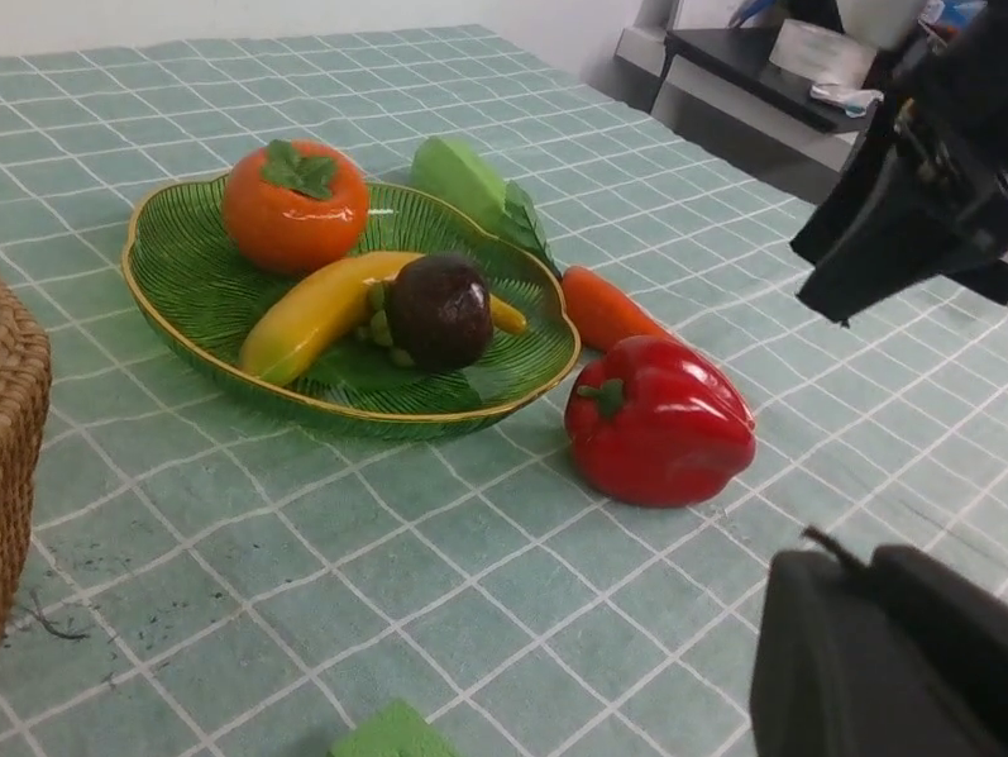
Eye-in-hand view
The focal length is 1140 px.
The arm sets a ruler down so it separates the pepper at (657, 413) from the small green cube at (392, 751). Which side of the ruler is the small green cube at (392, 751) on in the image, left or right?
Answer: Left
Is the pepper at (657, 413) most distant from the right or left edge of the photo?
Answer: Left
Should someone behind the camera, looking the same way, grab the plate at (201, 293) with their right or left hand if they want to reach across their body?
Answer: Right
